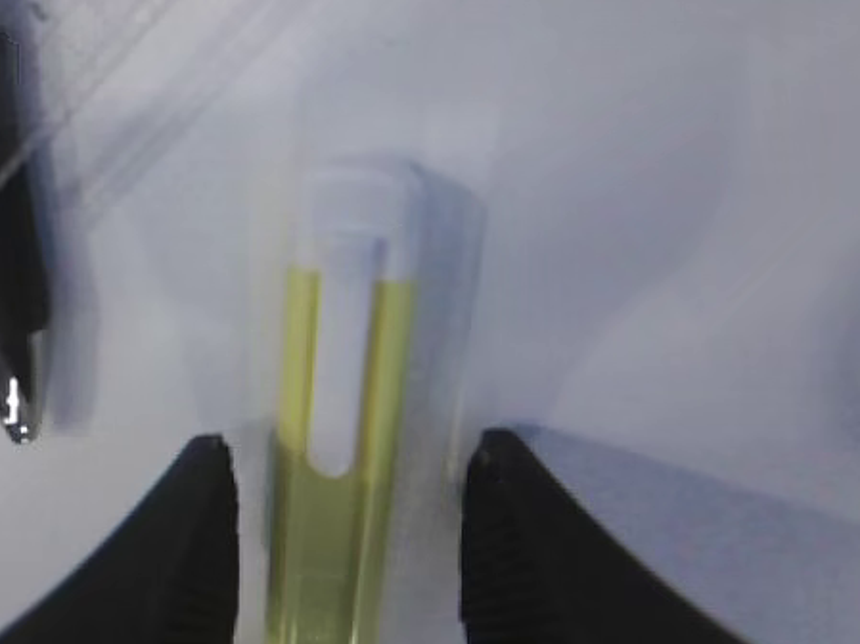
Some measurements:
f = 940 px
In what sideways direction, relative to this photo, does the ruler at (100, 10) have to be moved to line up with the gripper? right
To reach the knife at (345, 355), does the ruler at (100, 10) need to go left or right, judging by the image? right
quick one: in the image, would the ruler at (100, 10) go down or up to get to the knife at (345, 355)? down
